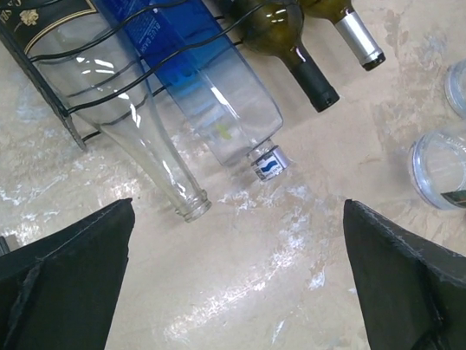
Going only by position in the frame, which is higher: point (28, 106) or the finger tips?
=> point (28, 106)
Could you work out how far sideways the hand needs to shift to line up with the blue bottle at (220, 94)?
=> 1.0in to the left
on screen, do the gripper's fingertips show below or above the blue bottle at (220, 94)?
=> below
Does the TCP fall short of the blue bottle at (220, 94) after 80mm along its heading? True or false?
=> true
